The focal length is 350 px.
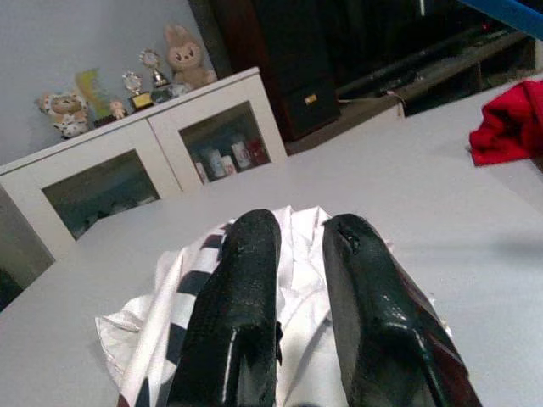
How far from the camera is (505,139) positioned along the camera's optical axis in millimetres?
434

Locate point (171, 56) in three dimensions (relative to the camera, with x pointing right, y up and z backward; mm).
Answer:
(-362, 523, -1214)

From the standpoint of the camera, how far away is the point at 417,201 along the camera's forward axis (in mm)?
393

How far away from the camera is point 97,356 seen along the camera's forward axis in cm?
32.8

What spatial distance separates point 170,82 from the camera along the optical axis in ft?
4.179

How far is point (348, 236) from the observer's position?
81 millimetres

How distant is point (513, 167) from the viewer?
0.391m

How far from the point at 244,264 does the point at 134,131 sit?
0.951m

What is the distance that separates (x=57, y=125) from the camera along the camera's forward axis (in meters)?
1.090

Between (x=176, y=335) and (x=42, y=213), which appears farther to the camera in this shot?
(x=42, y=213)

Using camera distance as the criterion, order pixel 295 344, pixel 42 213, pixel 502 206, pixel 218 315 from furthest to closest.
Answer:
1. pixel 42 213
2. pixel 502 206
3. pixel 295 344
4. pixel 218 315

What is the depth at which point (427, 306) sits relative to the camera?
64 millimetres

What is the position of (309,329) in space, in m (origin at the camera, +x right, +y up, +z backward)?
(0.023, -0.081, -0.221)

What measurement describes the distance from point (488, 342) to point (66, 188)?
0.963 meters

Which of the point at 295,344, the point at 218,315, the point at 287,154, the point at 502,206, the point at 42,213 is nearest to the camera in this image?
the point at 218,315

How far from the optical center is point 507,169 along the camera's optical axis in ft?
1.285

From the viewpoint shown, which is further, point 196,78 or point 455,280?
point 196,78

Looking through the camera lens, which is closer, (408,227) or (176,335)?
(176,335)

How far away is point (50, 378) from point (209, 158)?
842 mm

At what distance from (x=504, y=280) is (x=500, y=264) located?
0.70 inches

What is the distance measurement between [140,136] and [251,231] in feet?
3.087

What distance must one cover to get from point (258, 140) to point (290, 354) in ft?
3.200

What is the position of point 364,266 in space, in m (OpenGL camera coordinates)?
(0.019, -0.013, -0.071)
